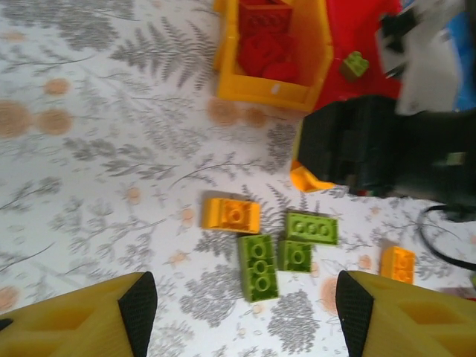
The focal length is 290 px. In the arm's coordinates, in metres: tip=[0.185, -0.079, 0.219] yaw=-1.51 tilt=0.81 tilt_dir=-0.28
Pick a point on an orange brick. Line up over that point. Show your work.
Orange brick: at (232, 216)
Going straight down, the gripper lands at: (174, 273)
Offset right in the image ≈ 0.054 m
Offset up in the image ≈ 0.056 m
Image right, in the arm's axes = (cos(yaw), sin(yaw)) = (cos(-1.51), sin(-1.51)) = (0.061, -0.998)
Image up, in the arm's axes = (-sin(yaw), cos(yaw)) = (0.998, 0.061)
Move = offset right × image right + offset up × image up = 0.054 × (0.061, -0.998) + 0.056 × (0.998, 0.061) = (0.059, -0.050) m
Target = tip + move = (0.185, -0.079) + (0.059, -0.050) = (0.244, -0.129) m
Length of the move = √(0.059² + (-0.050)²) = 0.077 m
Lined up to begin with (within 0.02 m)? 0.077 ≥ 0.02, so no
